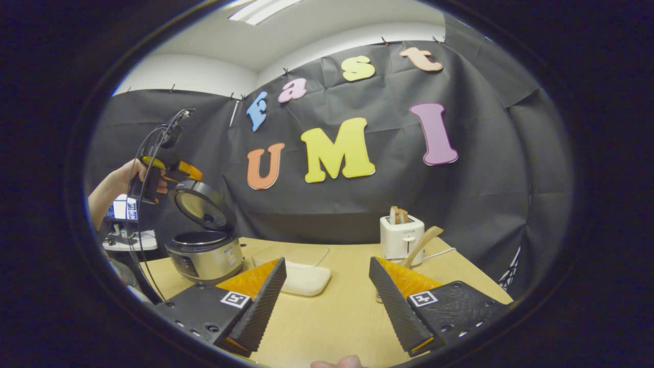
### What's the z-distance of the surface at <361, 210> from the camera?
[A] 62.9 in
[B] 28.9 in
[B] 28.9 in

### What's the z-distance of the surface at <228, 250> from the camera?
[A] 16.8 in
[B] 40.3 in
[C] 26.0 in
[A] 16.8 in

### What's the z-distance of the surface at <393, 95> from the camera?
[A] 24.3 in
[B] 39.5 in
[A] 24.3 in

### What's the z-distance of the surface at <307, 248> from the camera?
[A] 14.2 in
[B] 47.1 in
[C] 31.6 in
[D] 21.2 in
[C] 31.6 in

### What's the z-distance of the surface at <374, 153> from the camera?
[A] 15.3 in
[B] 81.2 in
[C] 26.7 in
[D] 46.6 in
[C] 26.7 in

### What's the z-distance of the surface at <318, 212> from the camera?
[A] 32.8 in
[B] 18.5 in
[A] 32.8 in

